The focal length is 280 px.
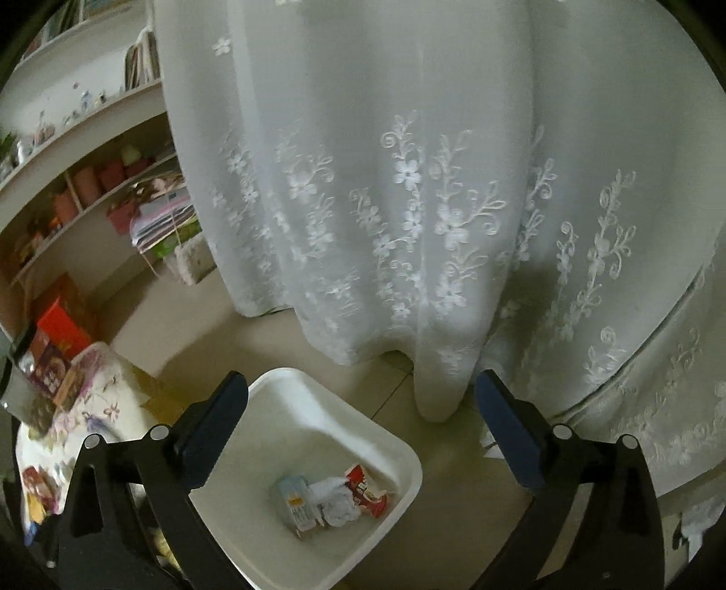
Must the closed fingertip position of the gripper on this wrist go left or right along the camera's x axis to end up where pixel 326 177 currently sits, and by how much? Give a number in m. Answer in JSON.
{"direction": "left", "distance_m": 0.044}

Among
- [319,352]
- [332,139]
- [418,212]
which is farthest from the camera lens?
[319,352]

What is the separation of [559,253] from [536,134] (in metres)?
0.14

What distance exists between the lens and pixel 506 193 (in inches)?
6.85

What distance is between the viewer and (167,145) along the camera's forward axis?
0.80m

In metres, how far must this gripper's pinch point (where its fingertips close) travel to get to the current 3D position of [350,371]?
0.49

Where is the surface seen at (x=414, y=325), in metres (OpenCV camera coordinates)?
(0.095, 0.053, 0.510)

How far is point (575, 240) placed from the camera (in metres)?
0.23

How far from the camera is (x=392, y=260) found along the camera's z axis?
431 millimetres

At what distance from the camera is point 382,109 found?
272 mm

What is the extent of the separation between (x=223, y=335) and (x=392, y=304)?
51.1 cm

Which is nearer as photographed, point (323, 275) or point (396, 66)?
point (396, 66)

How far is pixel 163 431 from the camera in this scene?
63 mm

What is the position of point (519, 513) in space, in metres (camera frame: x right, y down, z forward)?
(0.282, 0.393, 0.330)

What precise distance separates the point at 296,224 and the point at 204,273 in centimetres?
75.5

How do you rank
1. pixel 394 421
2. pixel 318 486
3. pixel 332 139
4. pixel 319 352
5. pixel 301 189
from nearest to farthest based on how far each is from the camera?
1. pixel 332 139
2. pixel 301 189
3. pixel 318 486
4. pixel 394 421
5. pixel 319 352

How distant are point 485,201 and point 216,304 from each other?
2.801 ft

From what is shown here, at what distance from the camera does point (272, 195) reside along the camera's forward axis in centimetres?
36.3

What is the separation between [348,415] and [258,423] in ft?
0.46

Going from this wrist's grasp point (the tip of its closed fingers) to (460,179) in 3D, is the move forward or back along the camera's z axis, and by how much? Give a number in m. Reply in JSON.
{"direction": "forward", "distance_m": 0.059}

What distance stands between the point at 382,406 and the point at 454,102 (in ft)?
1.72

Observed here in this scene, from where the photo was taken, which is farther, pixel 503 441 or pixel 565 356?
pixel 565 356

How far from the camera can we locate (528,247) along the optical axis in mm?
284

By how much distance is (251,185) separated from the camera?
1.635 ft

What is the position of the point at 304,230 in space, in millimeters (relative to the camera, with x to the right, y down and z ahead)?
(-79, -89, 367)

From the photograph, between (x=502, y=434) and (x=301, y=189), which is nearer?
(x=502, y=434)

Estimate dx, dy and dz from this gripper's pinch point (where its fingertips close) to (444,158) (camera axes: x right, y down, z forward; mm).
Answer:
(61, -142, 59)
